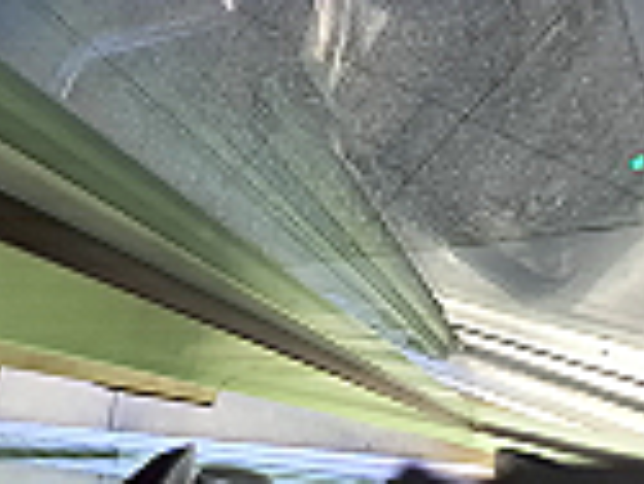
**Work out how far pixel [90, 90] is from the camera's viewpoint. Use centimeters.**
Around 19.6 cm.

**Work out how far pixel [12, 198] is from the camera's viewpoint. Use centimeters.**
Around 16.8 cm.

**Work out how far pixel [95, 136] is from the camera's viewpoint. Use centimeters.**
Around 19.6 cm.

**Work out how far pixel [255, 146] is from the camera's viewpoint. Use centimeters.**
Around 22.4 cm.

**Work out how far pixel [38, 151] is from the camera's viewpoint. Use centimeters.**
Around 16.7 cm.

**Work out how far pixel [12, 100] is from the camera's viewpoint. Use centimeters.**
Around 16.4 cm.

